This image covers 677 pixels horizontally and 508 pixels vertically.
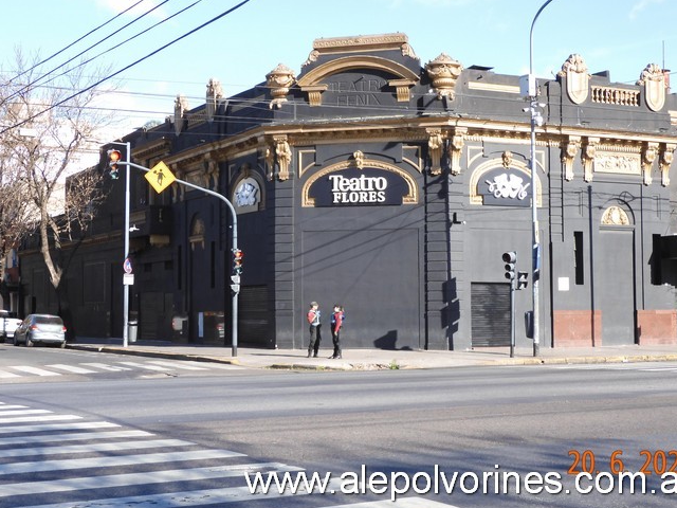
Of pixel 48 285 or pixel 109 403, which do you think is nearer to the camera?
pixel 109 403

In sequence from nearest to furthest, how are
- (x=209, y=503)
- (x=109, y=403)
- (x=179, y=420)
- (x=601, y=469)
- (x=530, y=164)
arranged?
(x=209, y=503)
(x=601, y=469)
(x=179, y=420)
(x=109, y=403)
(x=530, y=164)

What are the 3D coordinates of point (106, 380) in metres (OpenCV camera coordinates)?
(-5.51, 3.00, 22.46)

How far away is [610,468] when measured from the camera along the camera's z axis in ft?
31.2

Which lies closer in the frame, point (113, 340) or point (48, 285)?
point (113, 340)

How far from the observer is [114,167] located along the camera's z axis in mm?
28750

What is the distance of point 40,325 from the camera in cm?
4157

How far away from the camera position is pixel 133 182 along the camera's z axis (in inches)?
1890

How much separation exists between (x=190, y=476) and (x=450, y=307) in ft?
80.8

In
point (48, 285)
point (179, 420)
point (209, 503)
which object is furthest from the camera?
point (48, 285)

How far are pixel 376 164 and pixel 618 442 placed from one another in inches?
929

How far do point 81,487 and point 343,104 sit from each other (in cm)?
2666

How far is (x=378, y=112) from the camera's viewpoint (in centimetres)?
3384

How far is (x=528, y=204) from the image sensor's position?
114 feet

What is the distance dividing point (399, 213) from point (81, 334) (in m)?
26.3

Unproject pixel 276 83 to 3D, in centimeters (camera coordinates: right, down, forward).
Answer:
(-226, -625, 3438)

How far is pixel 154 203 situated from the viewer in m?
45.5

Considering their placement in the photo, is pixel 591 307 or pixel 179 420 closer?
pixel 179 420

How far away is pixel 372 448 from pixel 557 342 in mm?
25273

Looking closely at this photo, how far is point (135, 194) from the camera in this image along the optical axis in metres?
47.9

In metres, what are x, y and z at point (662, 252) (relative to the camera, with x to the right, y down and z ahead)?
(12.87, -0.06, 37.16)

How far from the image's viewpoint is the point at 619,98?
36534 mm

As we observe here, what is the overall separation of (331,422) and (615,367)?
1483cm
